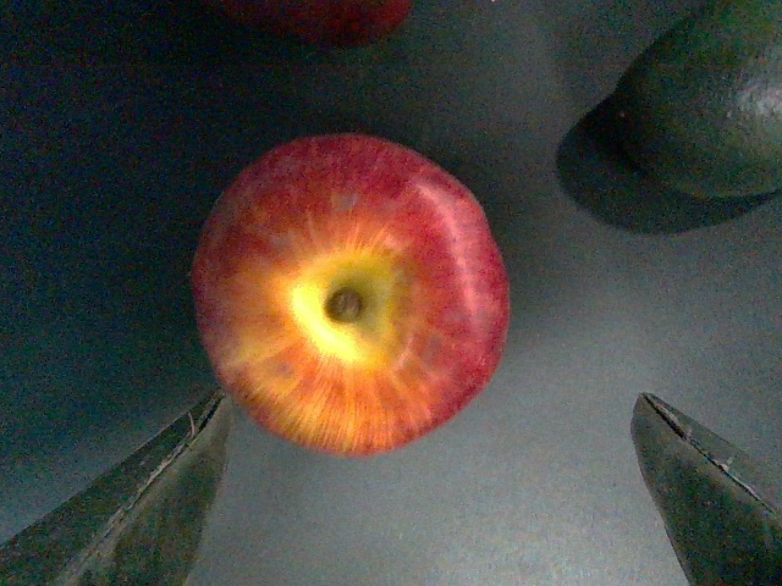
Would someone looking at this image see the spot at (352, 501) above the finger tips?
nope

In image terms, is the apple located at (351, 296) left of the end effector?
yep

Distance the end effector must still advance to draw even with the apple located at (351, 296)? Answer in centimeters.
1.2 cm

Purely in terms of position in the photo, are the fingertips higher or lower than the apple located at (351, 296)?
lower

